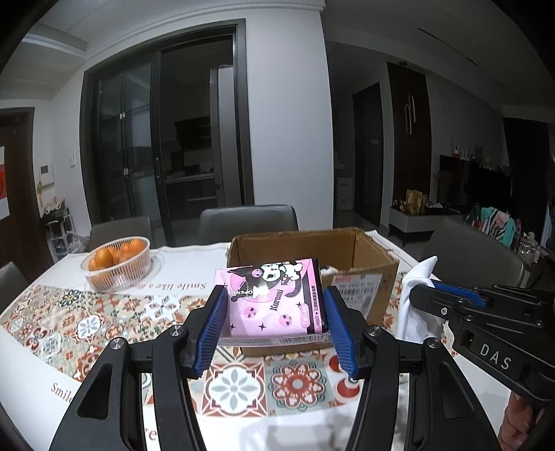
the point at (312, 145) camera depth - 139 cm
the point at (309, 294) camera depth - 12 cm
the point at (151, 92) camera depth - 119 cm
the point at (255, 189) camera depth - 147 cm
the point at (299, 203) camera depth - 154 cm
